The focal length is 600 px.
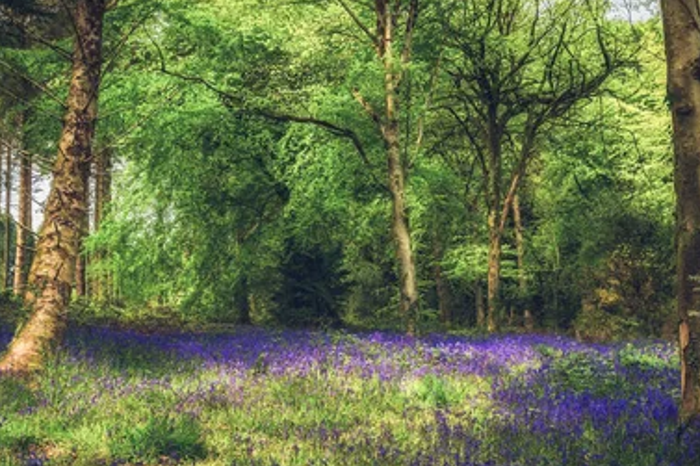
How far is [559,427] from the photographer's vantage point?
5710mm

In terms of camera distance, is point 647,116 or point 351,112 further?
point 647,116

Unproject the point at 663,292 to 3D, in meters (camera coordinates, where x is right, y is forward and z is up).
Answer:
(9.89, 18.95, -1.89)

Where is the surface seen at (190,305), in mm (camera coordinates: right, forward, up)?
(-5703, 21358, -2597)

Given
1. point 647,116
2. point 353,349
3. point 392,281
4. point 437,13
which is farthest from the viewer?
point 392,281

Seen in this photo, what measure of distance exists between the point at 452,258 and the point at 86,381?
69.4ft

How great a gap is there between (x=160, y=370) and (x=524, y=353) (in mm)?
6430

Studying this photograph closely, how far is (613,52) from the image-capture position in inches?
673

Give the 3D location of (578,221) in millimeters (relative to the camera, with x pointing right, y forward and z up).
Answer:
(11485, 30319, 540)

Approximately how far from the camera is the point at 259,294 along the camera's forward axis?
21.8 meters

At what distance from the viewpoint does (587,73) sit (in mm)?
17917

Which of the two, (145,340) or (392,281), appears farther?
(392,281)

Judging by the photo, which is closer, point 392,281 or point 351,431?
point 351,431

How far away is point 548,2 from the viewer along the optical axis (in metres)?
18.8

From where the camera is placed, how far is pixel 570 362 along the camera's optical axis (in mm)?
9522

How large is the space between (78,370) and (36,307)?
1.05 meters

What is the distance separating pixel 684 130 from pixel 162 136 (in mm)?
15854

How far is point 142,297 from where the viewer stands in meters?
21.7

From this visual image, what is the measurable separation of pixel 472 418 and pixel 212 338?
8.26m

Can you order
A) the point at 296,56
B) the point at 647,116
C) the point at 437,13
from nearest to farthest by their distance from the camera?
the point at 437,13 < the point at 296,56 < the point at 647,116

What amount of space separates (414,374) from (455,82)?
40.6 ft

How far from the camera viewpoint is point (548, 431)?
220 inches

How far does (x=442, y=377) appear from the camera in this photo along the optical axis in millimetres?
8091
